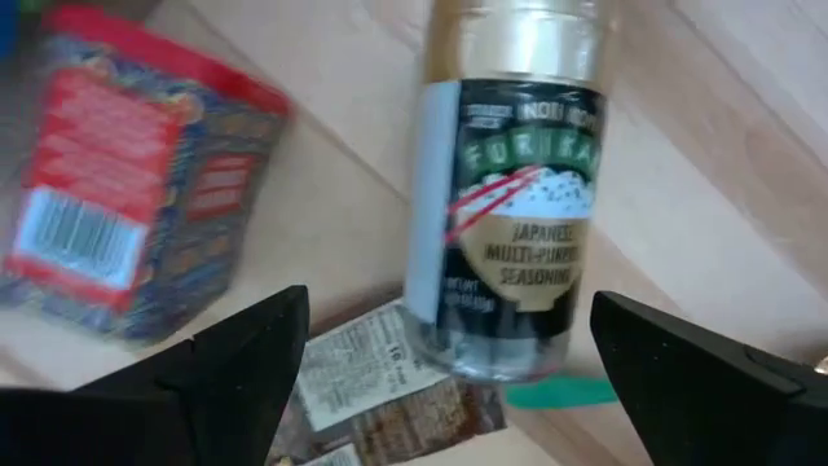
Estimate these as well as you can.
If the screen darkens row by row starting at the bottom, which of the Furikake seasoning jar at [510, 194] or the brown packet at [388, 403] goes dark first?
The brown packet.
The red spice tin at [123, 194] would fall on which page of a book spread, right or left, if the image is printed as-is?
Left.
